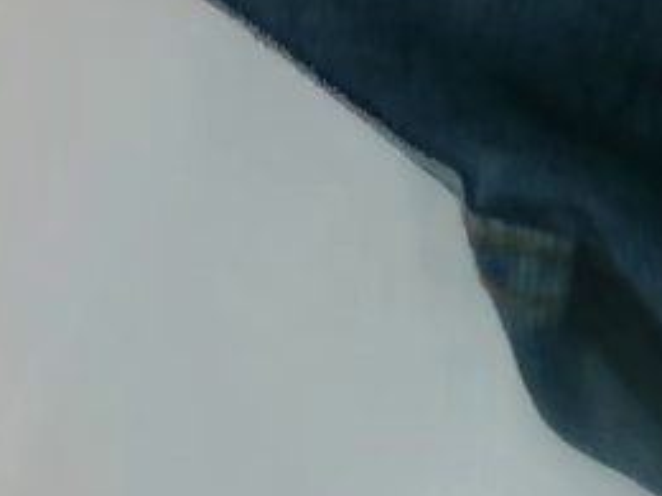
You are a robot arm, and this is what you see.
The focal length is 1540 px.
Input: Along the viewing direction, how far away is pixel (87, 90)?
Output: Along the camera's viewing axis, pixel (87, 90) is 30.8 centimeters out.
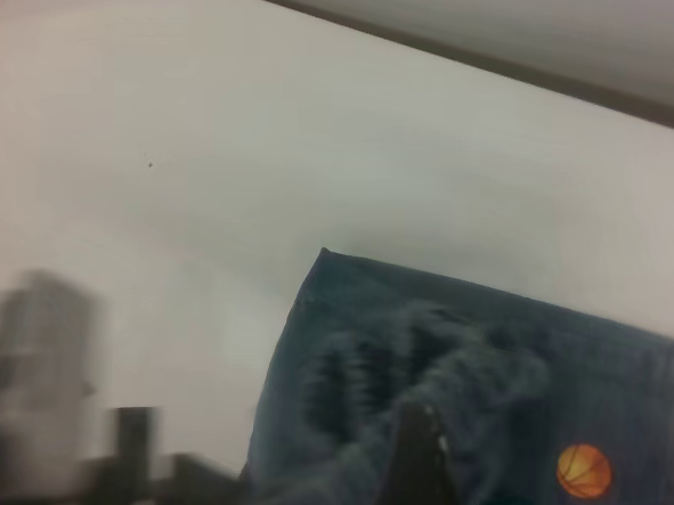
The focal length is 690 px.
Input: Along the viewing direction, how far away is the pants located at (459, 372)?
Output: Along the camera's viewing axis, the pants located at (459, 372) is 41.8 centimeters out.
